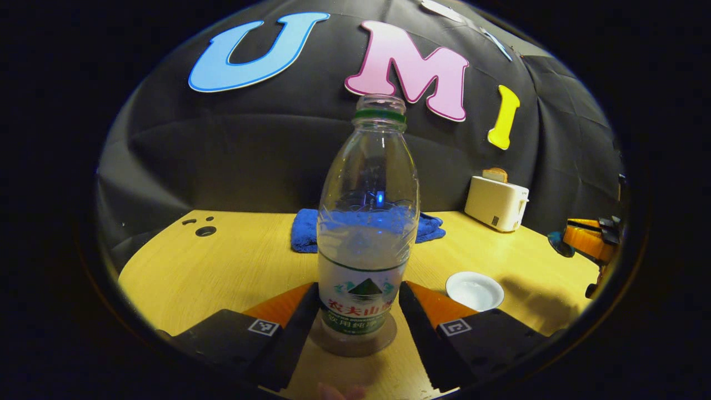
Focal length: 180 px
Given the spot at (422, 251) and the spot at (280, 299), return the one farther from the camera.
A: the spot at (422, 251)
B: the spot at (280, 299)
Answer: A
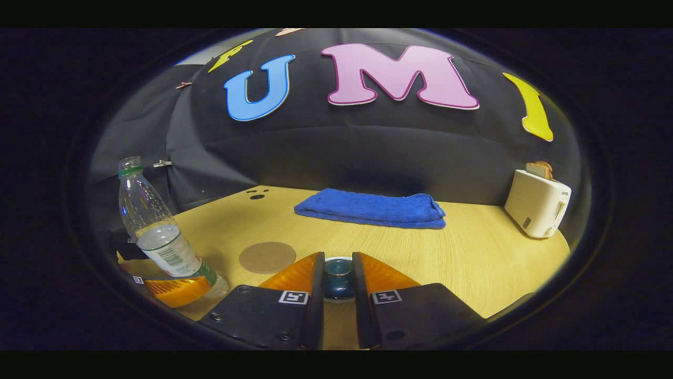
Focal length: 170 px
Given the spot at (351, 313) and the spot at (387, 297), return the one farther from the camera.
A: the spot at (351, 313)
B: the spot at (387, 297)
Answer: A
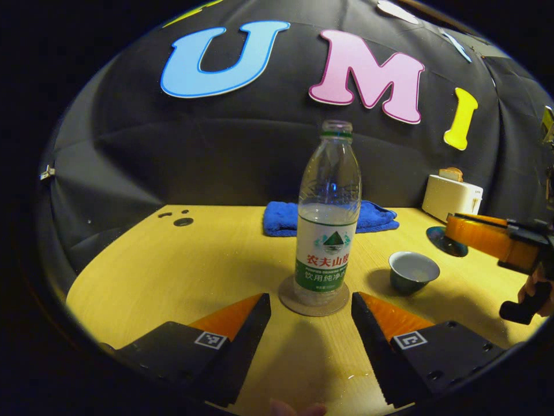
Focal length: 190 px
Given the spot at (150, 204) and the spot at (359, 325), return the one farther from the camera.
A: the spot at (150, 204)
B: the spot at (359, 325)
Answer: A
